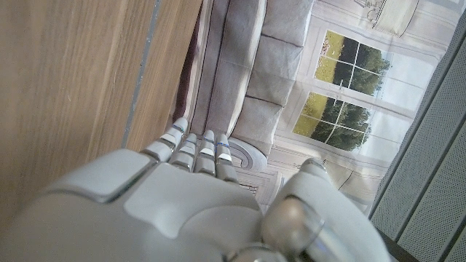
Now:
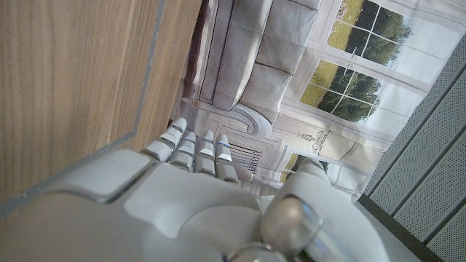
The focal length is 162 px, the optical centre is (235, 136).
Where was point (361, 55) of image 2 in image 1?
[348, 87]
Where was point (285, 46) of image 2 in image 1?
[275, 80]
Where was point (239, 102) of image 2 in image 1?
[231, 136]
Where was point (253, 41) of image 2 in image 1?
[242, 76]
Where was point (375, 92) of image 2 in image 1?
[365, 121]
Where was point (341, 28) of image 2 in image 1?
[327, 63]
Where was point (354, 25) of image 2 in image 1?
[338, 59]
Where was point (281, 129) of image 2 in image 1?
[276, 161]
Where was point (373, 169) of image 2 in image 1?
[372, 197]
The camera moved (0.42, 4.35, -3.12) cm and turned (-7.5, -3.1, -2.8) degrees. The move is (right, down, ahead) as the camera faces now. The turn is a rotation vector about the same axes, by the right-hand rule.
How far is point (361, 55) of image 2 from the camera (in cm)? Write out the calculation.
Match in image 1: (348, 87)
Lens distortion: small, but non-square pixels can throw off triangulation
Depth by eye ≈ 54.8 cm
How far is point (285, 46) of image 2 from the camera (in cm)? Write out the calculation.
Match in image 1: (275, 80)
Lens distortion: small, but non-square pixels can throw off triangulation
Depth by eye ≈ 55.7 cm
